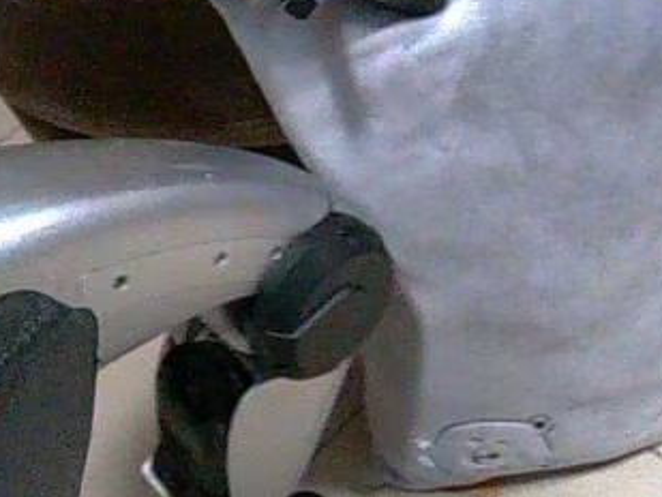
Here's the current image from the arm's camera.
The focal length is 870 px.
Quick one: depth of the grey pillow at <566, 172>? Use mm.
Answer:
About 431mm from the camera.
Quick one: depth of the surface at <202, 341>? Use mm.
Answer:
About 451mm from the camera.
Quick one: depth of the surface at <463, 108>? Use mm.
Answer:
About 410mm from the camera.
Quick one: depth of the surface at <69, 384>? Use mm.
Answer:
About 94mm from the camera.
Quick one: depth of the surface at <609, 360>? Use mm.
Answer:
About 534mm from the camera.
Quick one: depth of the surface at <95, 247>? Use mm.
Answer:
About 319mm from the camera.
